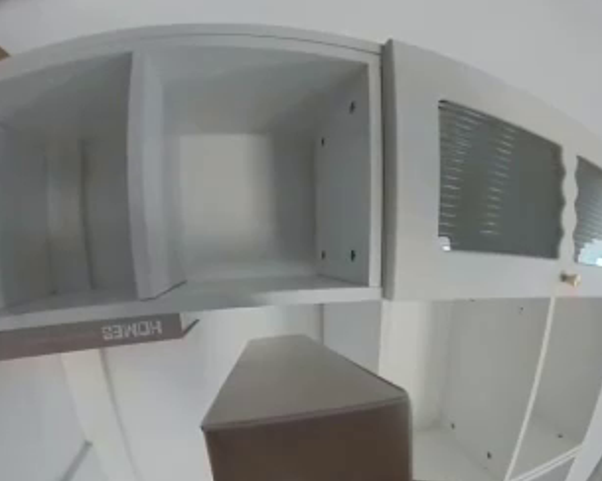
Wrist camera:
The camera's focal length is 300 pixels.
[request] Find the distance between the point at 60,280 and the point at 529,269. Give it in mm.
[reply] 773
[request] Verify: the point at 376,209 has smaller depth from the camera than the point at 346,456.
[reply] no
[request] Depth to the point at 60,280, please. Give it in mm.
[reply] 474
[request] Is the point at 81,411 set back farther from the camera than the point at 529,269?
[reply] yes
[request] I want to know how far the point at 376,209 is from the point at 589,458. Give it in mm.
[reply] 1827
